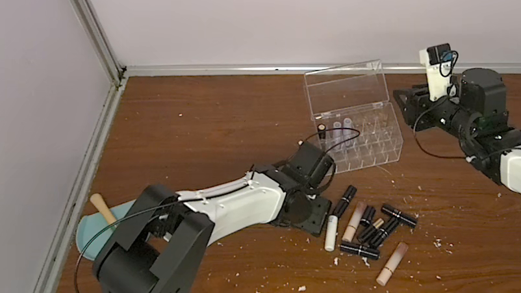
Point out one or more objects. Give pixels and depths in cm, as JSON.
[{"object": "black lipstick", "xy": [350, 192], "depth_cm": 98.7}, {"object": "black lipstick", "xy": [375, 242], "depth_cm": 91.7}]
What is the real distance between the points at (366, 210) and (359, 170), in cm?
10.7
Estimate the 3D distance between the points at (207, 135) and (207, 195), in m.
0.55
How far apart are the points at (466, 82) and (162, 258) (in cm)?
47.9
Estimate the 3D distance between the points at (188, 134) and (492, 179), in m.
0.71
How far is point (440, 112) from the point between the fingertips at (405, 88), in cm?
12.9
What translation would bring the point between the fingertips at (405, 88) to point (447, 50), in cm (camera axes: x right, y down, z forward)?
4.6, -5.6, -11.8
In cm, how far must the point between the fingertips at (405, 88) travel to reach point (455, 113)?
15.3
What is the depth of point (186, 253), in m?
0.49
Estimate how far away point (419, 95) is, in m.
0.79
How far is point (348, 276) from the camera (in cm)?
89.1
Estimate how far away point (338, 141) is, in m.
1.06
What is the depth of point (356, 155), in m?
1.06
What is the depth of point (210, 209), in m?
0.55
